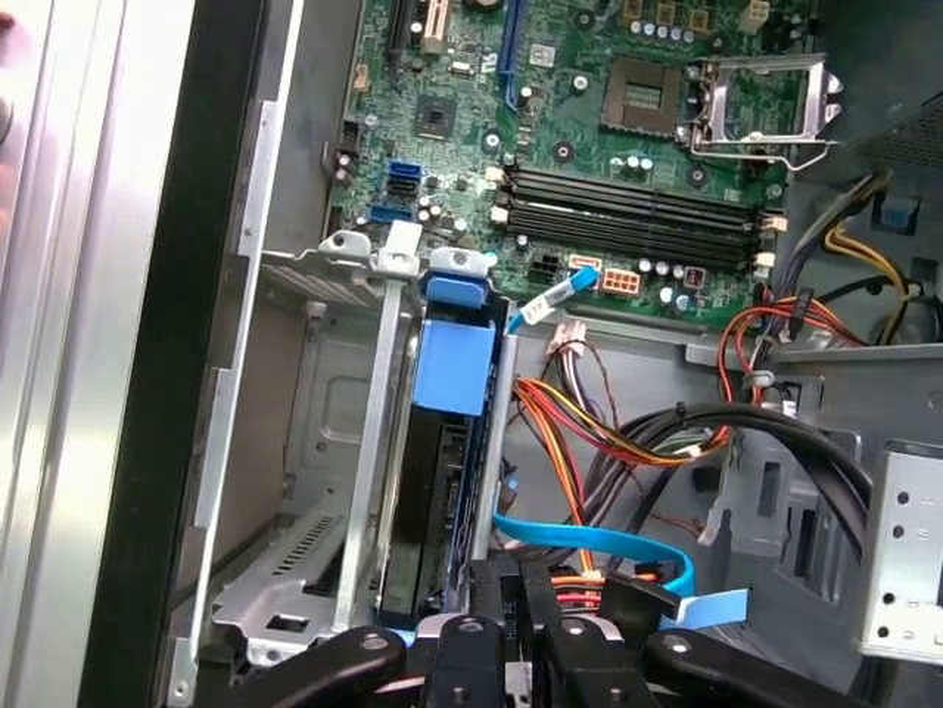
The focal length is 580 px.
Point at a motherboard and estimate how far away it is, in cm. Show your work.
Position in the image: (516, 126)
Edges: (349, 98), (786, 171)
Size in pixels = sqrt((786 - 349)^2 + (171 - 98)^2) = 443 px
Physical size ≈ 24.5 cm
Depth = focal length * physical size / size in pixels = 580 * 24.5 / 443 = 32.1 cm
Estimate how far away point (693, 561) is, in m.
0.334
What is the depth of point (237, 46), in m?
0.157
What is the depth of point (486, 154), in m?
0.318
